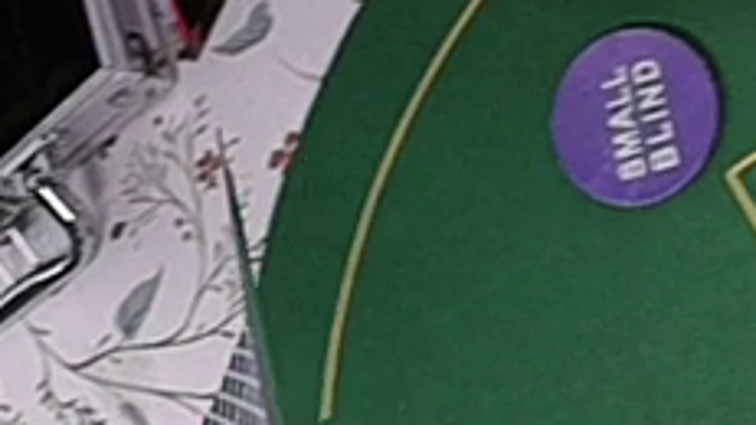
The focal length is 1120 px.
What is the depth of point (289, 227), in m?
0.35
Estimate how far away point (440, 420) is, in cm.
30.9
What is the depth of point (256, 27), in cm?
37.6
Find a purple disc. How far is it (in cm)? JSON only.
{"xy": [636, 106], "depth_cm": 28.3}
